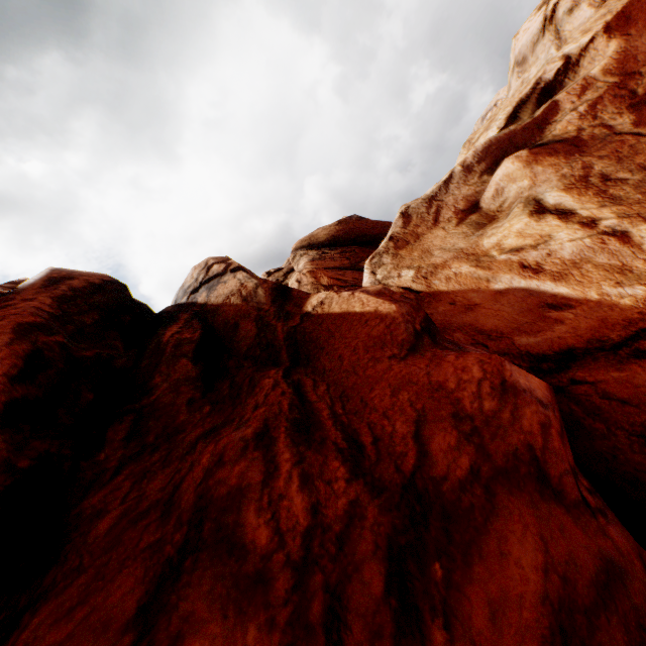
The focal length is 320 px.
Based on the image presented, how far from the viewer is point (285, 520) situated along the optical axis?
8.36ft

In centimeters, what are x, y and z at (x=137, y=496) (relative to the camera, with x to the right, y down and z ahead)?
(-164, 154, 287)

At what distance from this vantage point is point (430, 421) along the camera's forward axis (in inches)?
129

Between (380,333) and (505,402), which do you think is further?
(380,333)

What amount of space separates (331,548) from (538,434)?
2350 millimetres

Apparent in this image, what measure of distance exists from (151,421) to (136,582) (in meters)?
2.13

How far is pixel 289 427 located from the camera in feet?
10.7

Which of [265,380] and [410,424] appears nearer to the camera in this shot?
[410,424]

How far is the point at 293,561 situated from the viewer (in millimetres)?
2346

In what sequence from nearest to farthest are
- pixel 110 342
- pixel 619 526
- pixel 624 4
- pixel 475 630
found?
pixel 475 630, pixel 619 526, pixel 110 342, pixel 624 4

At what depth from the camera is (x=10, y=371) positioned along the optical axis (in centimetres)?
318

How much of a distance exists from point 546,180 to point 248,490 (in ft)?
28.6

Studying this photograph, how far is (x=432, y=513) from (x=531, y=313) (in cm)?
545

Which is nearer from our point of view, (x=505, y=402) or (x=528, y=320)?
(x=505, y=402)

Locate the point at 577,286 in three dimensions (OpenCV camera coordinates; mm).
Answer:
(4929, -712, 6246)

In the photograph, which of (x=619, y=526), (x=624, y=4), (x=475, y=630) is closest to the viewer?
(x=475, y=630)

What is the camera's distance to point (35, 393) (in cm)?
336

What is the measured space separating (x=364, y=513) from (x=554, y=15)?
1255 cm

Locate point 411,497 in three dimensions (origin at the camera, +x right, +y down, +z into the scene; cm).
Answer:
(74, 146, 271)

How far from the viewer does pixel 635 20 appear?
23.7 ft

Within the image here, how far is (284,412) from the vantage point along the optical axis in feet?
11.2

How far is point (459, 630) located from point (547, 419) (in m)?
2.16

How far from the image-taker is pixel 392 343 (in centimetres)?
450
